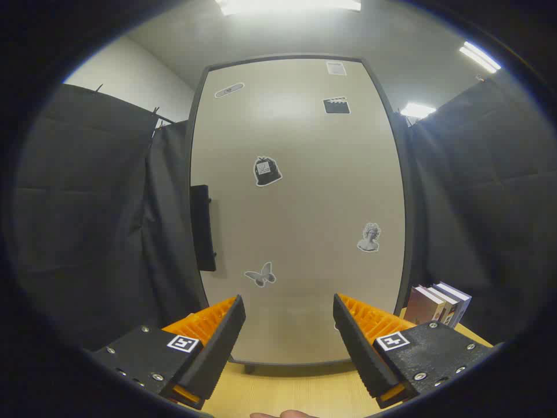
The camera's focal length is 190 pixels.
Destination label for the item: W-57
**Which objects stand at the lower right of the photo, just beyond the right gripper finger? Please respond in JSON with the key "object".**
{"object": "books"}

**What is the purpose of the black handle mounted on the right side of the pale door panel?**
The black handle is in fact on the left side of the pale door panel, not the right.

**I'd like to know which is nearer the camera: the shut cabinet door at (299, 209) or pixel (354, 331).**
Pixel (354, 331).

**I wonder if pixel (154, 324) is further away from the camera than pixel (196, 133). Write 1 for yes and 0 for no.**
1

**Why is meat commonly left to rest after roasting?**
Resting allows the juices to redistribute, so that less liquid is lost when the meat is carved.

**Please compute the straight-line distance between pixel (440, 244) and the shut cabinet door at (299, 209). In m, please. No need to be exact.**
0.93 meters.

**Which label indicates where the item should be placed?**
W-57

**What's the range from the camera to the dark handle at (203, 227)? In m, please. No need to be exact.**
0.27 meters.

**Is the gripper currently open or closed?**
The gripper is open.

